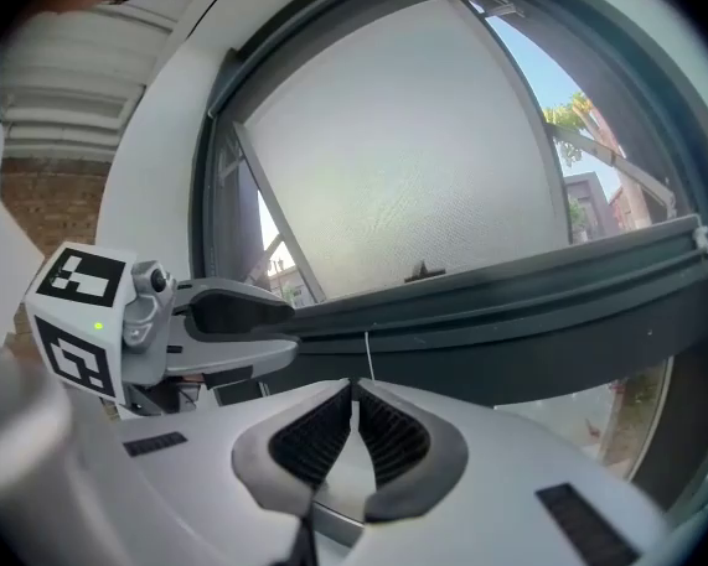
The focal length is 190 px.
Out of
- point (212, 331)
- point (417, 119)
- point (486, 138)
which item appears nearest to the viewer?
point (212, 331)

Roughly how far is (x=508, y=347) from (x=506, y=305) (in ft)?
0.130

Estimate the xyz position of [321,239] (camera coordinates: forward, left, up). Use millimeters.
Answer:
(596, 105, 142)

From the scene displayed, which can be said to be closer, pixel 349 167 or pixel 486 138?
pixel 486 138

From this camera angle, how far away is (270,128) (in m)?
0.493

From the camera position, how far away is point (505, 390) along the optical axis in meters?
0.127

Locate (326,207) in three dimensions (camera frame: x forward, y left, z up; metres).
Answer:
(0.544, 0.083, 0.230)

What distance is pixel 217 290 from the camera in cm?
14.6

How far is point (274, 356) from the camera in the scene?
0.128 m

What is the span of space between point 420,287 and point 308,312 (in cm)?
13.7

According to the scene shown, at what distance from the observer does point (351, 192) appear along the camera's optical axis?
49.6cm

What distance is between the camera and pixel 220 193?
0.438m

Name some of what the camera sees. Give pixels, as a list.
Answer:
- thin white cord [370,365]

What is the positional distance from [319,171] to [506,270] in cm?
54.7

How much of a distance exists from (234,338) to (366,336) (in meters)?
0.117

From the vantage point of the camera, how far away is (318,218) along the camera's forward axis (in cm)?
57.0

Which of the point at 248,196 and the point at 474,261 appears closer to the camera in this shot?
the point at 474,261

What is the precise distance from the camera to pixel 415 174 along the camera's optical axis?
1.357 ft
